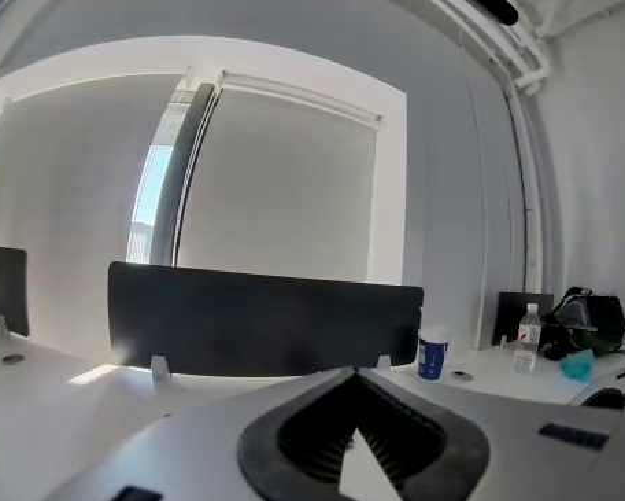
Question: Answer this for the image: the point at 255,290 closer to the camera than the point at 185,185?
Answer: Yes.

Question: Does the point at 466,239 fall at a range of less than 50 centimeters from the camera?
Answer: No.

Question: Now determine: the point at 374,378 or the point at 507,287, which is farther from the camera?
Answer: The point at 507,287 is the farther one.

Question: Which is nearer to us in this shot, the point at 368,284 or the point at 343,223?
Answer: The nearer one is the point at 368,284.

